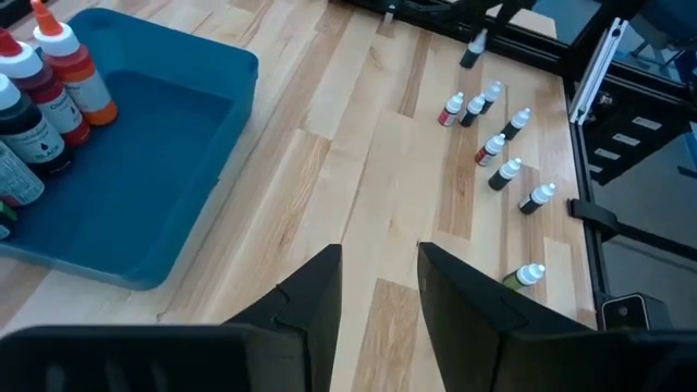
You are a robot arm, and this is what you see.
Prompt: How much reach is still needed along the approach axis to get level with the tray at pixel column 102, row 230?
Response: 18.4cm

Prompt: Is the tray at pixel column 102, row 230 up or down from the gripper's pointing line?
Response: down

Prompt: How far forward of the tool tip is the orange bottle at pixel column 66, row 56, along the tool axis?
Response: 22.4cm

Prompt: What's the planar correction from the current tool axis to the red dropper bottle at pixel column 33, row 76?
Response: left by 26.5cm, up by 5.2cm

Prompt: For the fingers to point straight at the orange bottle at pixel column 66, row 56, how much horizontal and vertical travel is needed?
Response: left by 25.3cm, up by 6.9cm

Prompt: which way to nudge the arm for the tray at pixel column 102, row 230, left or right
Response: left

